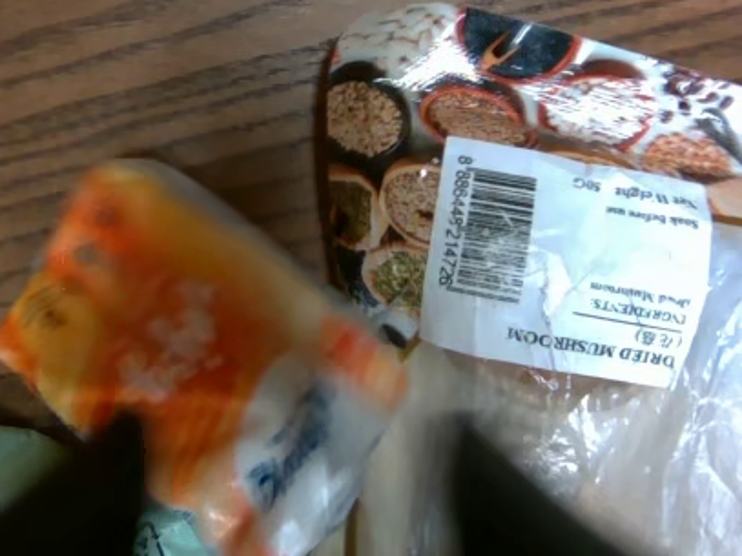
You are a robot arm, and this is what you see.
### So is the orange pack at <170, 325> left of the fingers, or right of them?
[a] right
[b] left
[b]

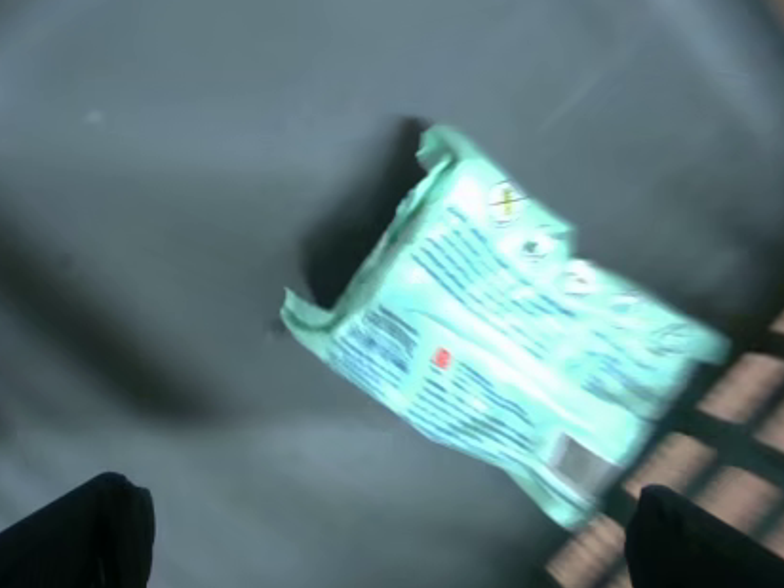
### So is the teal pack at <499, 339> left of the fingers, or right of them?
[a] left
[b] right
[b]

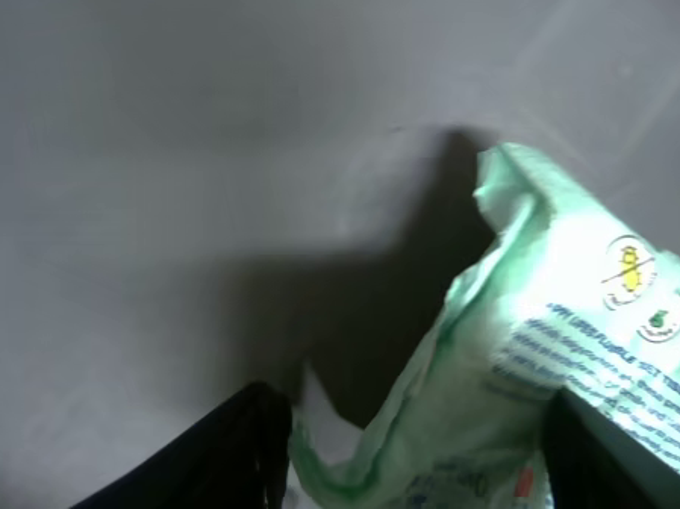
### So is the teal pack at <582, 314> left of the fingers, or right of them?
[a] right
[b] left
[a]

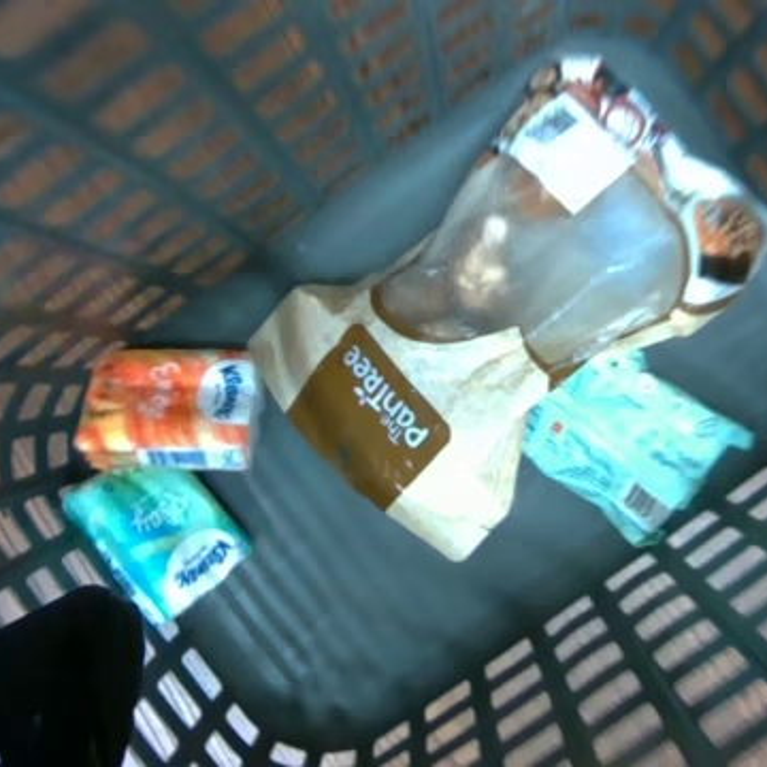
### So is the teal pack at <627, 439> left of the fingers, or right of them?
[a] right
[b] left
[a]

